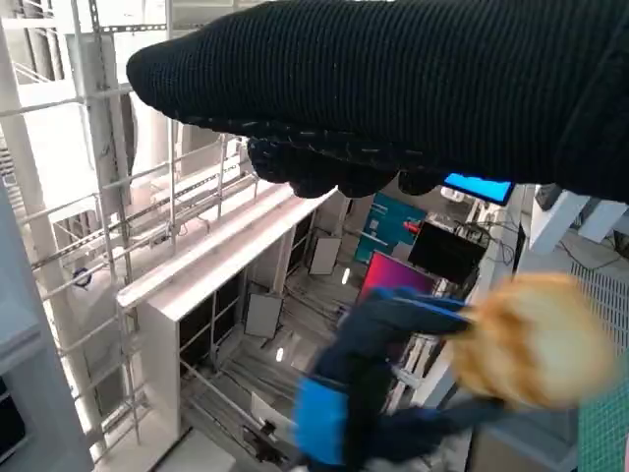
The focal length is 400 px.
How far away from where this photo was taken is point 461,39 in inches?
2.62

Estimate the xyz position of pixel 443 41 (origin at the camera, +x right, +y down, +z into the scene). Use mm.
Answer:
(22, -33, 68)

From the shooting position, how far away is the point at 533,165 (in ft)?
0.231

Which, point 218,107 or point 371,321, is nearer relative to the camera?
point 218,107

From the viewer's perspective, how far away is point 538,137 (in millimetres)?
67

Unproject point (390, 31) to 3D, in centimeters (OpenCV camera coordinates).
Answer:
(1.4, -3.6, 7.0)

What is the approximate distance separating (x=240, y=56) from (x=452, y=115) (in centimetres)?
4.1

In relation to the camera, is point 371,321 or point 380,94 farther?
point 371,321

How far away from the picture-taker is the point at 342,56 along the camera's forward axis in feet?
0.233

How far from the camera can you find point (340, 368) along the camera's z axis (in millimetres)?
210

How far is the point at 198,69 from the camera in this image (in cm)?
8.0

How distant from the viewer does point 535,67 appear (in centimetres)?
6.4

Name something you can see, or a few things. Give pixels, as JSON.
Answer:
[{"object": "blurry yellow blob", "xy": [531, 339]}, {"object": "dark band", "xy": [413, 88]}]

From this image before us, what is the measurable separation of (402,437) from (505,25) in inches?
8.91

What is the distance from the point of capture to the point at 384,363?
0.219 metres
